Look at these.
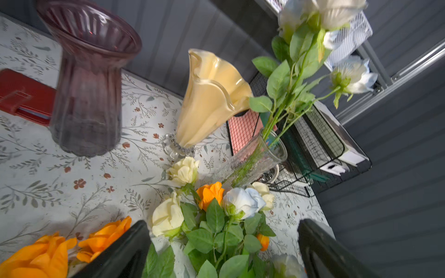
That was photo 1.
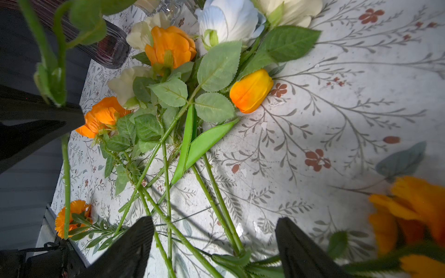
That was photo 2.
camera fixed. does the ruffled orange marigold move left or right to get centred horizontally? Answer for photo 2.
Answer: right
